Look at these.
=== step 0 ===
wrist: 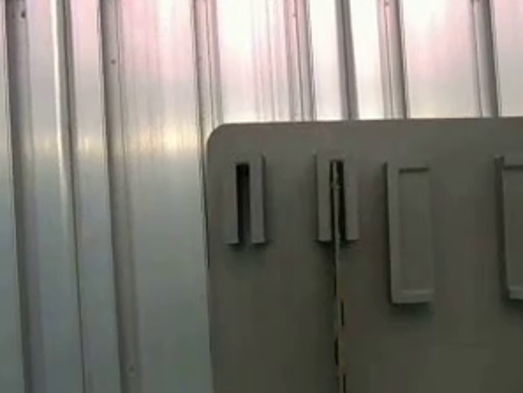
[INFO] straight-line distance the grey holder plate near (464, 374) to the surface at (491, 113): 111 millimetres
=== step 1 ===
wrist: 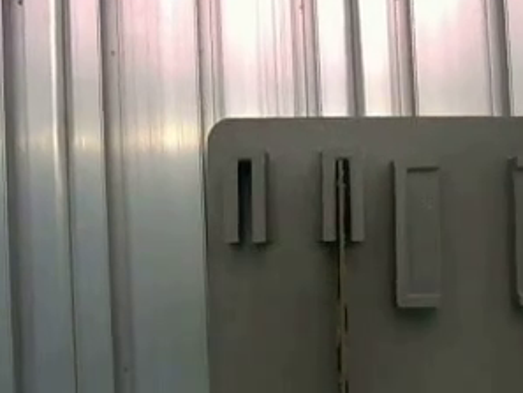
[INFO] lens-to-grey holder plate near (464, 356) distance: 269 millimetres
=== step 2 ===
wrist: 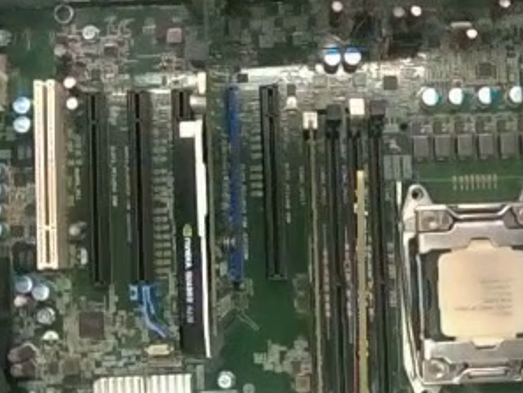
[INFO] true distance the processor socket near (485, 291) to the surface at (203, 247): 138 millimetres
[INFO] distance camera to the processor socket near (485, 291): 314 millimetres
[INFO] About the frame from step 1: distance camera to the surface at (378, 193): 273 millimetres
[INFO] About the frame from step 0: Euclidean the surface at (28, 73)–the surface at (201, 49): 74 millimetres
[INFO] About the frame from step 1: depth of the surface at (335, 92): 286 millimetres
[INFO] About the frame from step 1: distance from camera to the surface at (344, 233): 262 millimetres
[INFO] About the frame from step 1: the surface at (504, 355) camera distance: 268 millimetres
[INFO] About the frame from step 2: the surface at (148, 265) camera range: 324 millimetres
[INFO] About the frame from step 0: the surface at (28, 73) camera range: 306 millimetres
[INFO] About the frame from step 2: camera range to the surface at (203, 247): 259 millimetres
